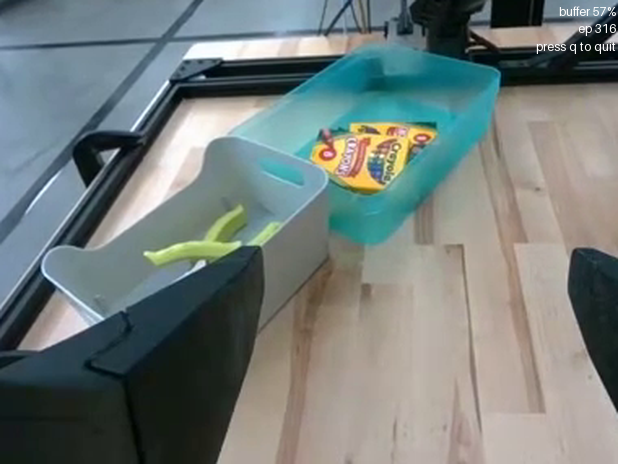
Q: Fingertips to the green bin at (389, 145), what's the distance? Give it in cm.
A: Roughly 44.2 cm.
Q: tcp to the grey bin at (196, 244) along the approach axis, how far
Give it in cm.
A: Roughly 28.8 cm.
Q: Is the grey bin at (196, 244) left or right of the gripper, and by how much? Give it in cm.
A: Around 15.3 cm to the left.
